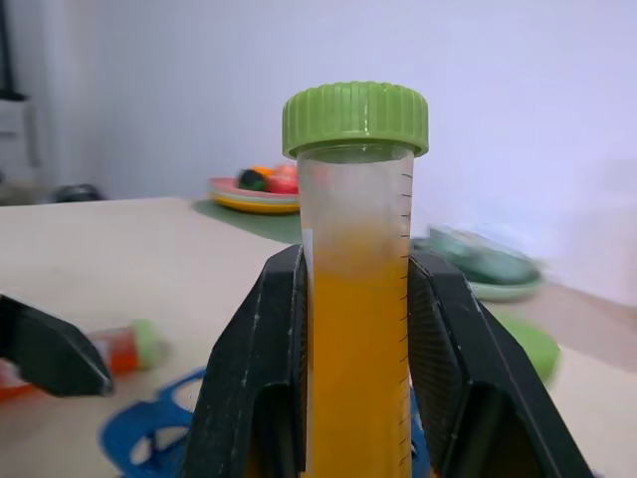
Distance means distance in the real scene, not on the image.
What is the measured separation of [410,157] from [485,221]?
0.555 metres

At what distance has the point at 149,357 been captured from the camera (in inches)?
10.48

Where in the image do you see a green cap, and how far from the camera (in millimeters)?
(356, 119), 74 millimeters

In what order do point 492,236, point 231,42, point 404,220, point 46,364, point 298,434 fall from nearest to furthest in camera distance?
1. point 298,434
2. point 404,220
3. point 46,364
4. point 492,236
5. point 231,42

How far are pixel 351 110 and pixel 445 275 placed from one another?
0.038 metres

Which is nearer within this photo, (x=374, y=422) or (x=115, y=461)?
(x=374, y=422)

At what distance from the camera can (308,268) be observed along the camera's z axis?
8.6 centimetres

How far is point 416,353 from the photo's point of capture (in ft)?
0.271

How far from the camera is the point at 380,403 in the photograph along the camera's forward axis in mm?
86

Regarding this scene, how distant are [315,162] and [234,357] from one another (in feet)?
0.138

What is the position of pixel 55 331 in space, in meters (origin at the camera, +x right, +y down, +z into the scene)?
(-0.100, 0.036, 0.149)

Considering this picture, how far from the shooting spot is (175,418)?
0.173m

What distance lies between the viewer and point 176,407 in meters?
0.179

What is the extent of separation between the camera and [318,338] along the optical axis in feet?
0.276

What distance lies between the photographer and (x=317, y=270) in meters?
0.084

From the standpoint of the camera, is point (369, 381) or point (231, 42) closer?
point (369, 381)

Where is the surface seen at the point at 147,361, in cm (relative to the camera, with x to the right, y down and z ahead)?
(-11.4, 8.4, 26.5)

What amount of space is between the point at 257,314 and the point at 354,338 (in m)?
0.024
